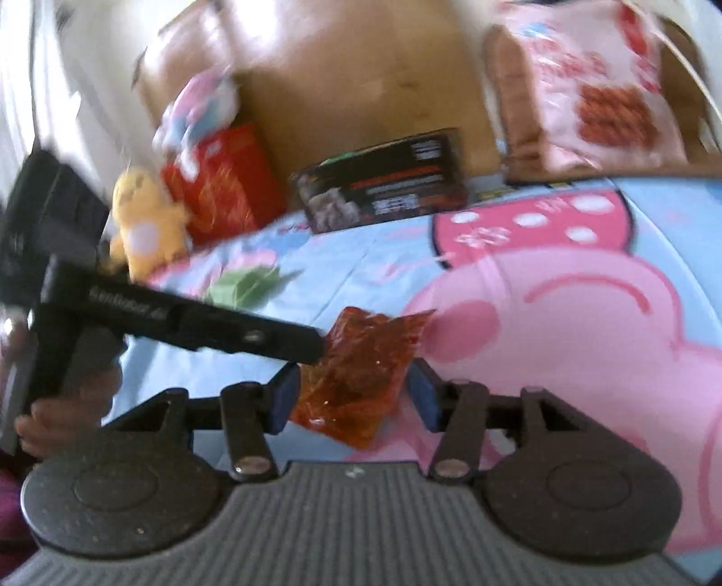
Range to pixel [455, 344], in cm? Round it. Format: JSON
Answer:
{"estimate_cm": 17}
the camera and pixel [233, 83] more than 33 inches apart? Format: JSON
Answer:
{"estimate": false}
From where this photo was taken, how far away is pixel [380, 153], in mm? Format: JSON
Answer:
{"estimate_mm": 331}
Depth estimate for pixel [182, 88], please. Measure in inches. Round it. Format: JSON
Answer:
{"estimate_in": 23}
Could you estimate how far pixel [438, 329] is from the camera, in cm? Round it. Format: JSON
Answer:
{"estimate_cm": 19}
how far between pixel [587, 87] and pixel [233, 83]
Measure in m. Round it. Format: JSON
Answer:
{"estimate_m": 0.59}
